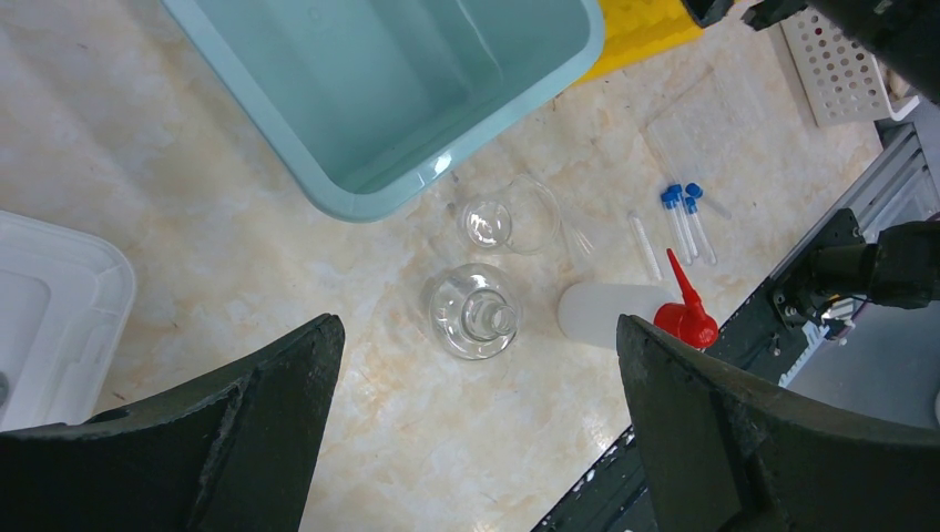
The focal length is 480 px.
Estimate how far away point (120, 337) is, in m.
0.32
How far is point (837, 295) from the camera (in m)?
0.58
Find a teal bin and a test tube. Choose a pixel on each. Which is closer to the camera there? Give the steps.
Teal bin: pixel (377, 85), depth ≈ 38.3 cm
Test tube: pixel (671, 200), depth ≈ 50.5 cm
Comparison: 38.3 < 50.5
Closer: teal bin
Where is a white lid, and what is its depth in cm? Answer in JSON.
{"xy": [67, 274], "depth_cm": 29.8}
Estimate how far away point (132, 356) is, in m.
0.32
